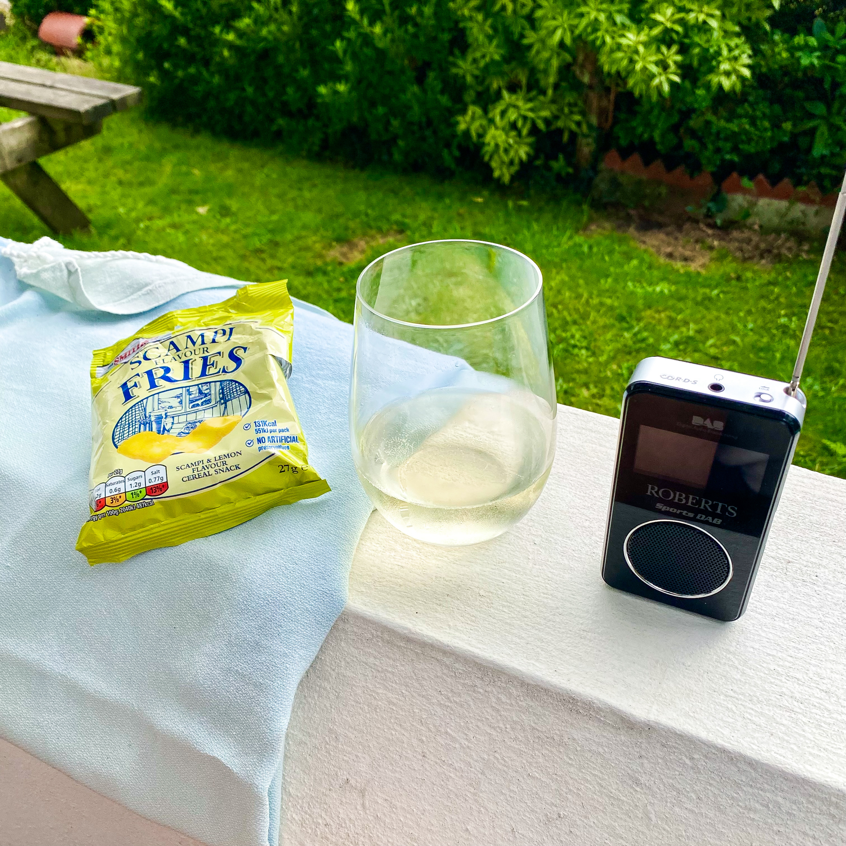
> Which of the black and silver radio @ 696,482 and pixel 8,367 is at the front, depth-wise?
Looks like the black and silver radio @ 696,482.
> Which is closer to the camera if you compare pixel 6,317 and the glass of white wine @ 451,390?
Should be the glass of white wine @ 451,390.
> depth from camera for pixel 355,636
513 mm, roughly.
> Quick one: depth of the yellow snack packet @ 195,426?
Maybe 540 mm.
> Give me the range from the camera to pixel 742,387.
Somewhere near 454 mm.
